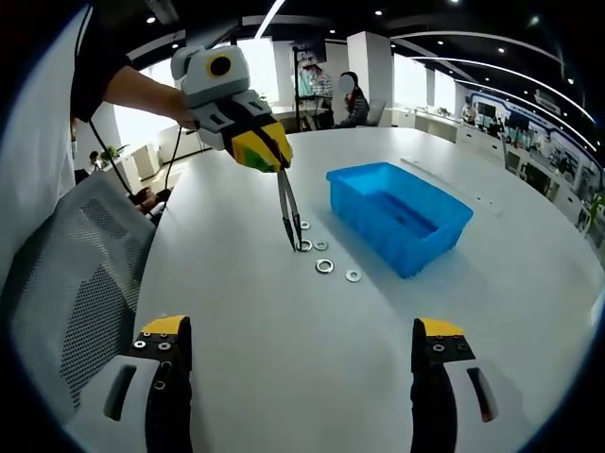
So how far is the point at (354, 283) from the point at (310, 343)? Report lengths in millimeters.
Approximately 71 mm.
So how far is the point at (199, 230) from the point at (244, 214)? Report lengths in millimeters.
Approximately 71 mm.
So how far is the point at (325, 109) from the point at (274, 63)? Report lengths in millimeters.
Approximately 2325 mm.
